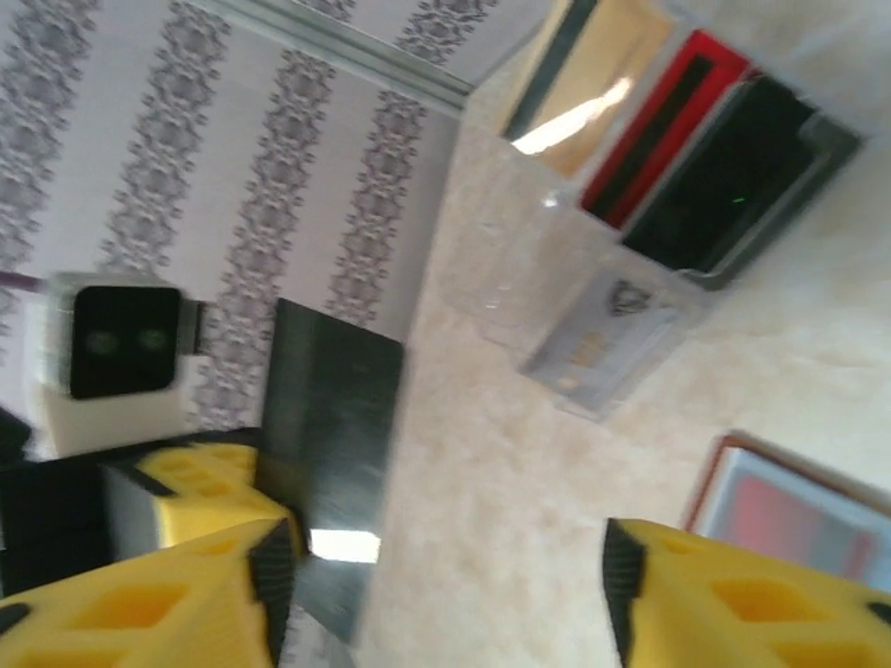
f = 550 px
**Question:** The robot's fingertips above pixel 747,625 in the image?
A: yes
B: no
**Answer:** A

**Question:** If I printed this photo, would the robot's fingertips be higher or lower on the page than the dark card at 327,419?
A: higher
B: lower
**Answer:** B

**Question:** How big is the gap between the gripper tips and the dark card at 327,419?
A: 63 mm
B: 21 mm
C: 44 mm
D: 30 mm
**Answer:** A

